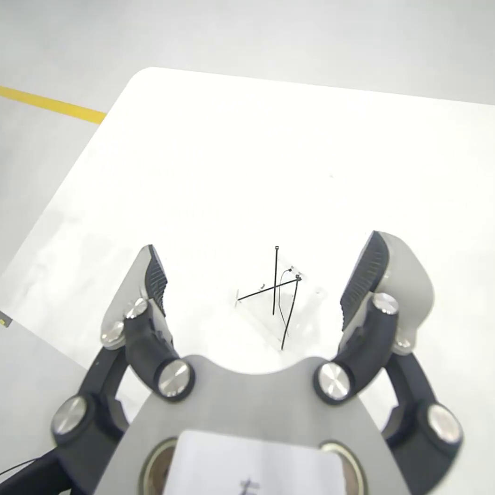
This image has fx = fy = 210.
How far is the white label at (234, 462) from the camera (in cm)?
4.3
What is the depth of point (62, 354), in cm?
34.3
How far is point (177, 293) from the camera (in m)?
0.324
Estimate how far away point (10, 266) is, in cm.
39.8
